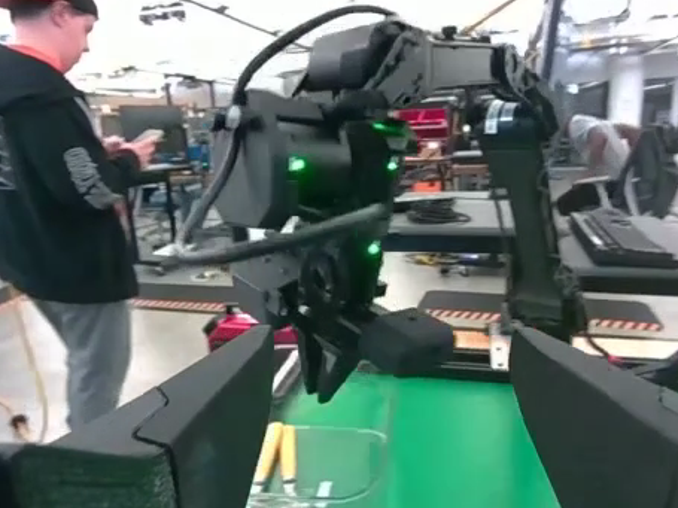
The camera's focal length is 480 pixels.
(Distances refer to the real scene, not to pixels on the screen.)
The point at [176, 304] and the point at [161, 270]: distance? 97.5 cm.
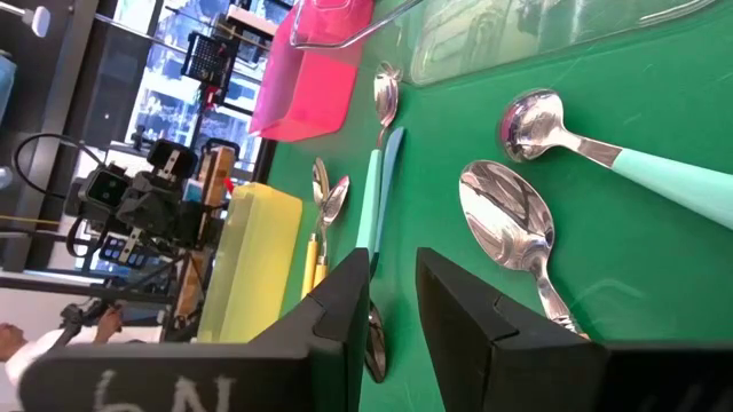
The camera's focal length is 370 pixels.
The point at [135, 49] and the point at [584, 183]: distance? 320.9 cm.
